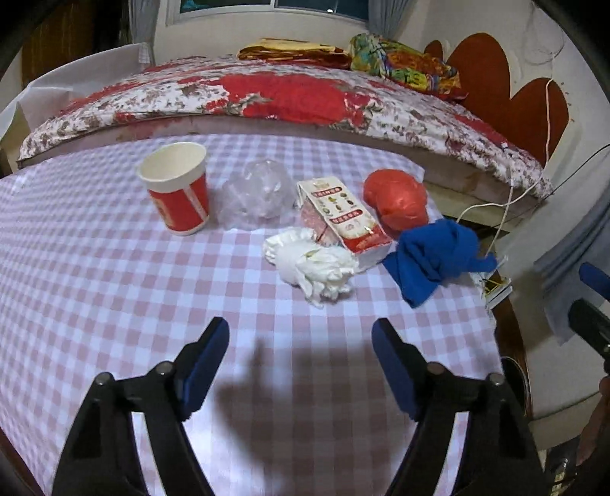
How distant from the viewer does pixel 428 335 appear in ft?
0.61

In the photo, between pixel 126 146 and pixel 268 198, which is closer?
pixel 268 198

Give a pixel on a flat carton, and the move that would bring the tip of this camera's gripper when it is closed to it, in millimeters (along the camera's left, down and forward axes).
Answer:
[343, 221], offset (-44, -71, 90)

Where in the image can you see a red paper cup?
(176,187)

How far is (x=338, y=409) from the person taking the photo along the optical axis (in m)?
0.15

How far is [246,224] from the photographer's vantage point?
0.766 ft

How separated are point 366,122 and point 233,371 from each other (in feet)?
1.53

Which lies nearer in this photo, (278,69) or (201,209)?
(201,209)

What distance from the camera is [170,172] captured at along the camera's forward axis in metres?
0.20

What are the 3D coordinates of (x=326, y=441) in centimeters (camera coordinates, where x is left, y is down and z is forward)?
(-2.0, 13.0, 12.9)

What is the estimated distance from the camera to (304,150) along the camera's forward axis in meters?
0.36

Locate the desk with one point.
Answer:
(95, 290)

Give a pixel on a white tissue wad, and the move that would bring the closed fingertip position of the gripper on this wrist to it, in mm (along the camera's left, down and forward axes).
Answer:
(313, 263), offset (-11, -32, 45)

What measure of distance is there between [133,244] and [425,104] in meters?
0.91

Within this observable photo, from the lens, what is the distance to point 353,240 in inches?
8.10

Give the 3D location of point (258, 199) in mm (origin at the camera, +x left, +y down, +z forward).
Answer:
(39, -58, 218)

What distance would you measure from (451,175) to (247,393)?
2.050 feet

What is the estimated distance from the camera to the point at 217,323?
0.10m

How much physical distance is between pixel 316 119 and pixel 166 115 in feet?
1.00

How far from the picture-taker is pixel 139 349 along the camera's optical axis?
0.497 feet

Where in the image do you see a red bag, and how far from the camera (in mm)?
[397,198], 235 mm

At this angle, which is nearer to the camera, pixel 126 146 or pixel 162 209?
pixel 162 209
